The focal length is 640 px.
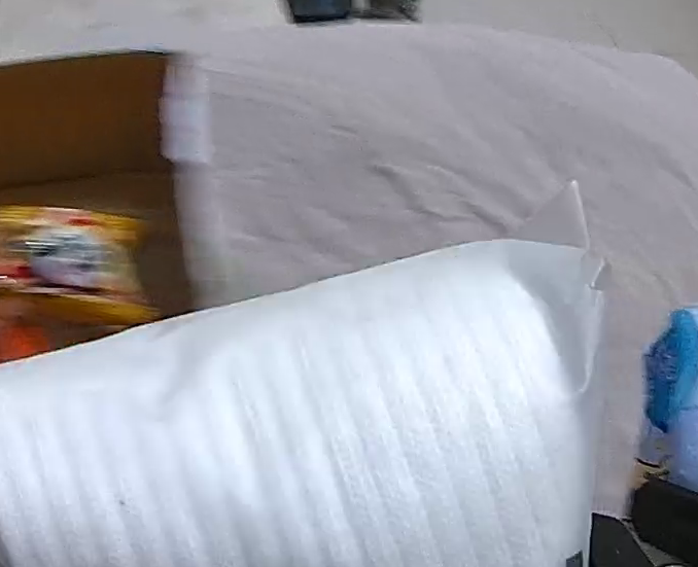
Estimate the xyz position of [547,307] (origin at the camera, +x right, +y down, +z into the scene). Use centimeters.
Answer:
(2.9, 0.3, 9.0)

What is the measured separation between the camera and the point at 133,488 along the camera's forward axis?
0.241ft

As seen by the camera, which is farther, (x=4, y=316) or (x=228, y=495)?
(x=4, y=316)

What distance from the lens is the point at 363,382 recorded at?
0.270ft

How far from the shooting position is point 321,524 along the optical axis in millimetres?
76

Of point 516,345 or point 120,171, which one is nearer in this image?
point 516,345

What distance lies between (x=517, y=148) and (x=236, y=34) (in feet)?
0.686

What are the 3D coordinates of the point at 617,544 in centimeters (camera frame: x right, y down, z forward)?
(4.5, 4.3, 9.0)

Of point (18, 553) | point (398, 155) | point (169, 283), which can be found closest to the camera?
point (18, 553)

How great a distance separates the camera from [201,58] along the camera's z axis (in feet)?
1.279

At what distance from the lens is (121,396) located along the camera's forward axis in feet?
0.258

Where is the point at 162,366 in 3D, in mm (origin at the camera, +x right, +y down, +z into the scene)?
(-25, 11, 82)

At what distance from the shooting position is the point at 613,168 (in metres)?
0.432

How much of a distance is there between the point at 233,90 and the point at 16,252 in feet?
0.594

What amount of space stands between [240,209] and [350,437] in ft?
0.975

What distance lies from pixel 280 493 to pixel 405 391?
0.069 feet

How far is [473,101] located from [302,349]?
1.237 ft

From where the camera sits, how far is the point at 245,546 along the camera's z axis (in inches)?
2.91

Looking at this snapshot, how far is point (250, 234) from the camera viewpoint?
360 mm

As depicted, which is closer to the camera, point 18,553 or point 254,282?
point 18,553

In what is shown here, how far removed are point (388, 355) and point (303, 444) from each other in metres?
0.017

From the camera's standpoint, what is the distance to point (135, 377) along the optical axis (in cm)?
8.1

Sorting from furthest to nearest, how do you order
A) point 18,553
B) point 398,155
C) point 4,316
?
point 398,155 > point 4,316 > point 18,553
